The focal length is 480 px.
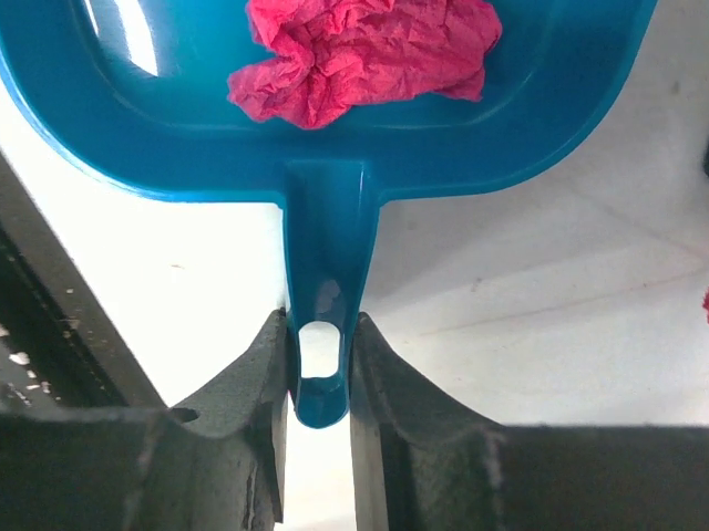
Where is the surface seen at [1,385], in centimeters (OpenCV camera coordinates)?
(-11.2, 3.8, 14.4)

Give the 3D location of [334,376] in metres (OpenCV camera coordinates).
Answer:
(-0.006, 0.032, 0.138)

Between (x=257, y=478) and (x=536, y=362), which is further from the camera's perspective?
(x=536, y=362)

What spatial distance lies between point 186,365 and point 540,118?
128mm

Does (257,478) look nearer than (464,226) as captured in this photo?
Yes

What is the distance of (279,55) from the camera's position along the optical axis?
9.7 cm

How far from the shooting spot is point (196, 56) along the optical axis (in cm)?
9.9

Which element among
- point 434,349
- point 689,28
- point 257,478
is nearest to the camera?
point 257,478

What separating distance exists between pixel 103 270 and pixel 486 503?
121 mm

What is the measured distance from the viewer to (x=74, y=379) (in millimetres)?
158

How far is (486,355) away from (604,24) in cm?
12.1

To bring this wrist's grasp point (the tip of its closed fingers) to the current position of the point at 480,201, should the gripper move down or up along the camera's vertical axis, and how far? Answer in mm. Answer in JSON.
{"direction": "up", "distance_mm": 35}

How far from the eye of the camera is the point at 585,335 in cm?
19.1

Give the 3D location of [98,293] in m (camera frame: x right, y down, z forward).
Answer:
(-0.074, 0.008, 0.133)

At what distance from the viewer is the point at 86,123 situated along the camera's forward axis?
3.61 inches

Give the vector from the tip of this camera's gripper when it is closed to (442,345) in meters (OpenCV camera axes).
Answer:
(0.043, 0.012, 0.028)

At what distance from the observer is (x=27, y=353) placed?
0.461 feet

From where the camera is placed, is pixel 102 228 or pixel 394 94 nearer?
pixel 394 94

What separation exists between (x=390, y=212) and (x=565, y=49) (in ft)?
0.188

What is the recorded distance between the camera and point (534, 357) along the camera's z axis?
0.634 feet

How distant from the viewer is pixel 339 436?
20.1 cm

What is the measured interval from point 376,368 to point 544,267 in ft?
0.291

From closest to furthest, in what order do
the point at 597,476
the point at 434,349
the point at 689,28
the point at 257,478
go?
the point at 597,476 → the point at 257,478 → the point at 689,28 → the point at 434,349

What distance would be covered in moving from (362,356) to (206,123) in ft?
0.212

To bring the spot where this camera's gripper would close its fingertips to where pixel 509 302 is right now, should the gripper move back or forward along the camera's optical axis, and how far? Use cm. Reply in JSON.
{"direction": "forward", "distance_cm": 2.1}

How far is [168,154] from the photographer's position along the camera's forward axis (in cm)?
10.0

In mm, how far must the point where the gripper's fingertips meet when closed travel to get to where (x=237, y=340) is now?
30
